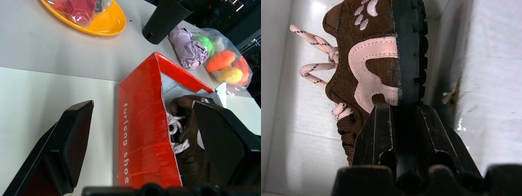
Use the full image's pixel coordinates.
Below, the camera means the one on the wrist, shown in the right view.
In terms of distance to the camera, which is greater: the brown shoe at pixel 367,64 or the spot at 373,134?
brown shoe at pixel 367,64
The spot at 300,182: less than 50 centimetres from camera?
Yes
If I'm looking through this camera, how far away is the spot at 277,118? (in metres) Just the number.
0.206
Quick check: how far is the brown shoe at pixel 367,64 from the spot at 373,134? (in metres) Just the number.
0.048
